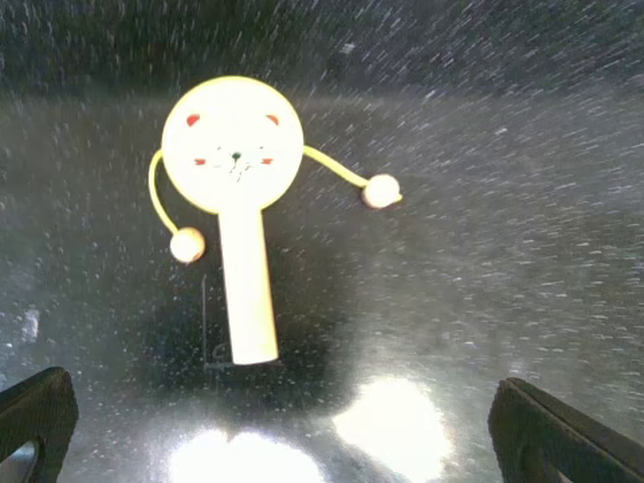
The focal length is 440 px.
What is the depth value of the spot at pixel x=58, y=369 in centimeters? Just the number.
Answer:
8.7
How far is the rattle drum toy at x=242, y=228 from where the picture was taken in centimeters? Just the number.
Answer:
14.4
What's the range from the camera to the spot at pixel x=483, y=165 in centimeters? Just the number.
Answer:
18.1
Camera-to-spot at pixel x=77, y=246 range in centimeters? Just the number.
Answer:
15.1
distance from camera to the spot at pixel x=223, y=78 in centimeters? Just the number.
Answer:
14.9
